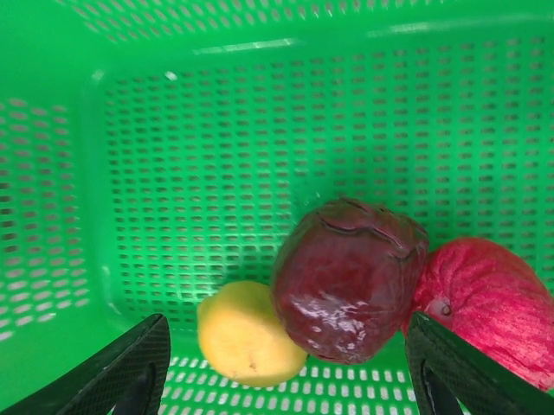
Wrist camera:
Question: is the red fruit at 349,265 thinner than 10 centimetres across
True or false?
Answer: true

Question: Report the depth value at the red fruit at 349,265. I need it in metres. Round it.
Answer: I'd say 0.15 metres.

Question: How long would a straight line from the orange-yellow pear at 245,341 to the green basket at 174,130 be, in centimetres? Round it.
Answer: Looks like 14 centimetres.

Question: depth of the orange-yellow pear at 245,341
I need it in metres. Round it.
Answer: Depth: 0.18 metres.

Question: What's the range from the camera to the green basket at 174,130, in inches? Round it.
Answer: It's about 9 inches away.

